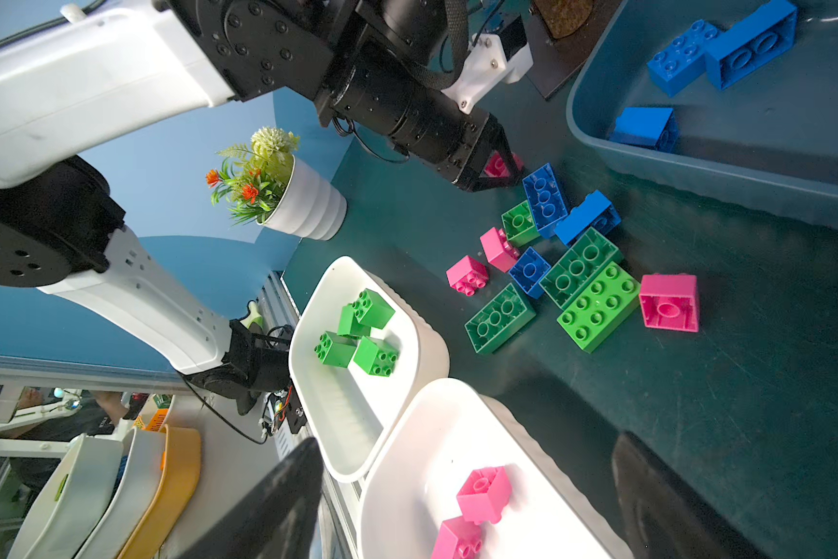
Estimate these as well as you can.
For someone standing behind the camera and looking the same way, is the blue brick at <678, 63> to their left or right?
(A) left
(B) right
B
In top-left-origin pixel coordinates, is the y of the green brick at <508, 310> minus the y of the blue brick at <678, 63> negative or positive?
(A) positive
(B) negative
A
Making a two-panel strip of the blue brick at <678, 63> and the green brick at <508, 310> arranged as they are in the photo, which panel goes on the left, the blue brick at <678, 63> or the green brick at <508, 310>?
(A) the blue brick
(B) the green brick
B
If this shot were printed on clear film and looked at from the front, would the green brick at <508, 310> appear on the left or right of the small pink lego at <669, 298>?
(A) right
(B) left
B
